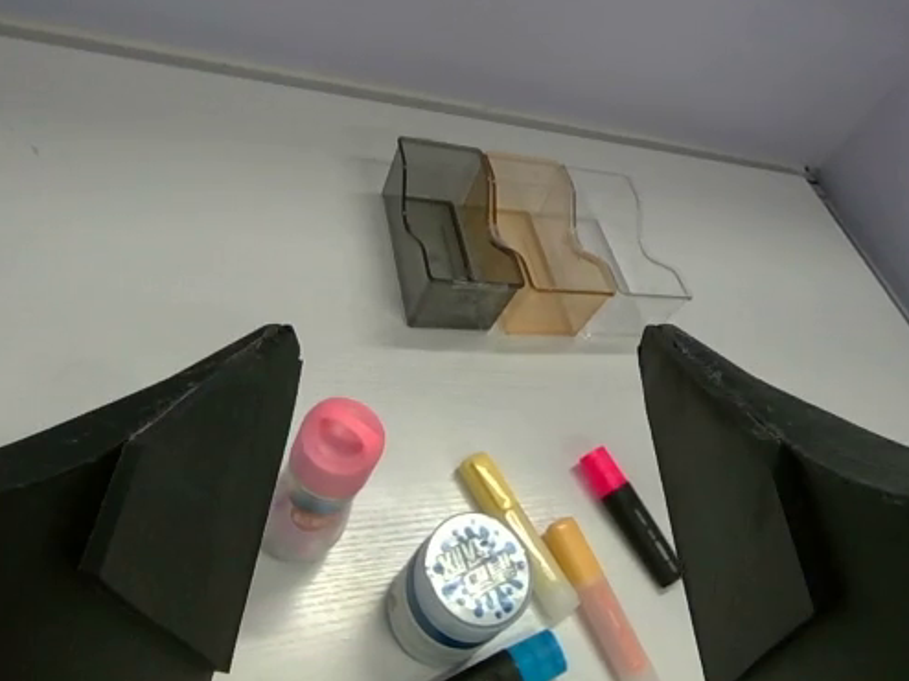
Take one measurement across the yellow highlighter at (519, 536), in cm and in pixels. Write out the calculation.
Actual span ≈ 11.7 cm
Edge pixels: (470, 456), (568, 616)
Span in the image = √((568 - 470)² + (616 - 456)²) = 188 px
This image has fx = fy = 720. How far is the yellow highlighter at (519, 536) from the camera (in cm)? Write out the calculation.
Depth = focal length × actual span / span in the image = 720 × 11.7 / 188 = 44.8 cm
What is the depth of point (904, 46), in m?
0.922
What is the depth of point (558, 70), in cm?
82.5
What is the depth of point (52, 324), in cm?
45.2
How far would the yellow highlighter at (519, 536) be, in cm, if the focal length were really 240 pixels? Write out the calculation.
Depth = focal length × actual span / span in the image = 240 × 11.7 / 188 = 14.9 cm
